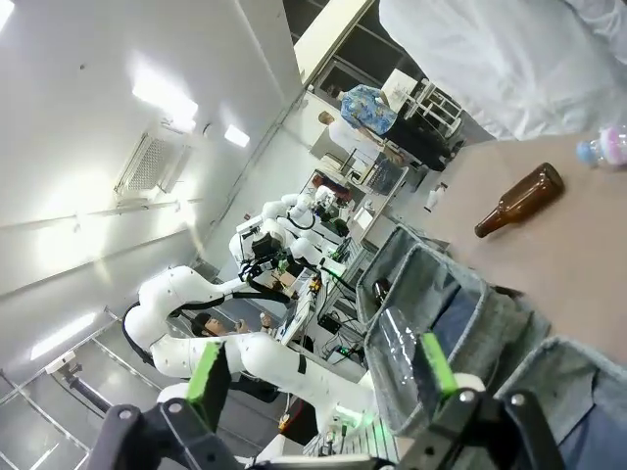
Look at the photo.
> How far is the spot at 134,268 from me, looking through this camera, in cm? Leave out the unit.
411
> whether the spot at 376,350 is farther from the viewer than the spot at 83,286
no
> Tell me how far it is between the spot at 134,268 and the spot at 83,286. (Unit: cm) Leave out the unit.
102
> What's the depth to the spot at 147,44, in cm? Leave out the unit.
200
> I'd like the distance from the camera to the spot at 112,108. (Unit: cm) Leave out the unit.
209
